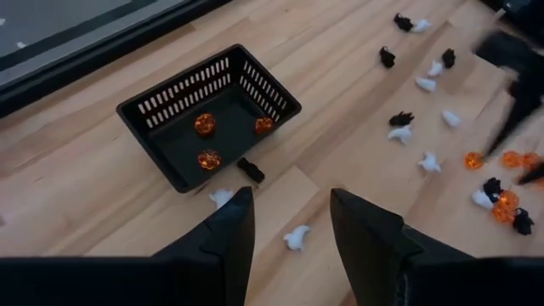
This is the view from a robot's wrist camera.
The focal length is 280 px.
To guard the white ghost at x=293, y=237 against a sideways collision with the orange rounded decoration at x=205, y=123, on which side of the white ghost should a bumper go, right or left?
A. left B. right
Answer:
A
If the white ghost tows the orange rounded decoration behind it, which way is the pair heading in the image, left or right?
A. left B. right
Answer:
B
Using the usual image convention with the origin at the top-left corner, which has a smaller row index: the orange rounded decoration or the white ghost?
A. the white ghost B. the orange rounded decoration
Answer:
B
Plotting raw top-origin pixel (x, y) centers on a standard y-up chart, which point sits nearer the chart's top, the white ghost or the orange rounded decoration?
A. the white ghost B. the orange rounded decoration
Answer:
A
